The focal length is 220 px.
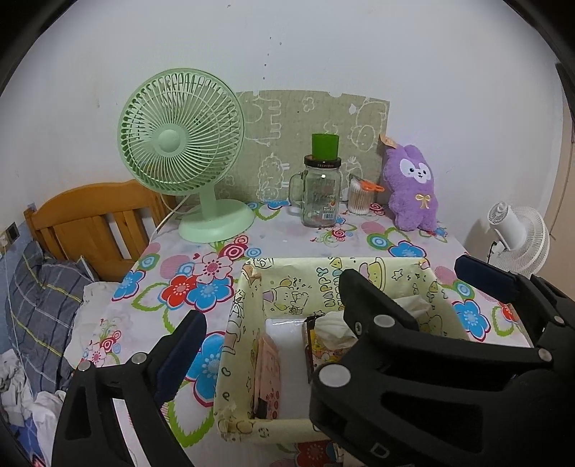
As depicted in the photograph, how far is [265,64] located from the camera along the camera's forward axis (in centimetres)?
36.1

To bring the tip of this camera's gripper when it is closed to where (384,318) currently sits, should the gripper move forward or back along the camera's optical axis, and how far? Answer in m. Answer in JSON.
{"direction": "back", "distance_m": 0.063}

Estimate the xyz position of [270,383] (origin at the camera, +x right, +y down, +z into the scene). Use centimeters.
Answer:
(-1.7, 12.0, 17.5)

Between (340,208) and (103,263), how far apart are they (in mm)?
868

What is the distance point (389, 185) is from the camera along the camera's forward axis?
46.5cm

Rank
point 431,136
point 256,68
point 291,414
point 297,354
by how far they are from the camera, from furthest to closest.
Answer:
point 431,136
point 256,68
point 297,354
point 291,414

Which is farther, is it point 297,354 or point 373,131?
point 373,131

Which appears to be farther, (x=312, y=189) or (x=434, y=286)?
(x=312, y=189)

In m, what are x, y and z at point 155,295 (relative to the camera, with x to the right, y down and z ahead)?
(-0.211, 0.069, 0.298)

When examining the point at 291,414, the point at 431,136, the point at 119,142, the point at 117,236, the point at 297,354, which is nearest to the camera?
the point at 291,414

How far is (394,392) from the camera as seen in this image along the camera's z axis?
1.76 inches

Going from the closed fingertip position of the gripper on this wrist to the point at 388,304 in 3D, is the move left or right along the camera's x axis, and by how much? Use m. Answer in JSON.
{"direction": "right", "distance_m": 0.038}

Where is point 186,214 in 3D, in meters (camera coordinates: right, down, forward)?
(-0.239, -0.086, 0.469)

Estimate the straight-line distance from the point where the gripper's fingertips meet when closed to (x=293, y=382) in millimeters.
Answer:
119

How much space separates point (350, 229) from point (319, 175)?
0.13 m

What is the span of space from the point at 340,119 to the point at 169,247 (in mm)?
476

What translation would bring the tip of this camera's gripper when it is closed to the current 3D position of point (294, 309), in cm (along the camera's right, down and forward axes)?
(0.5, 3.0, 11.2)

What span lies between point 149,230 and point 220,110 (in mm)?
498

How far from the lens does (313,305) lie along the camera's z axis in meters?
0.24

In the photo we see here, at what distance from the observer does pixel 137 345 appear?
0.22 m

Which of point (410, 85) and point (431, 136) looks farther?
point (431, 136)

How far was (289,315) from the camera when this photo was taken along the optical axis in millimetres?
249

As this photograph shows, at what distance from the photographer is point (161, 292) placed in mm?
303

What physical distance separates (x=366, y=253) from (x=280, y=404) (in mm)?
295

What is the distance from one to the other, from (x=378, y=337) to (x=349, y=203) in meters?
0.49

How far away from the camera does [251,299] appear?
0.650ft

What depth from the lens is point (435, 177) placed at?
524mm
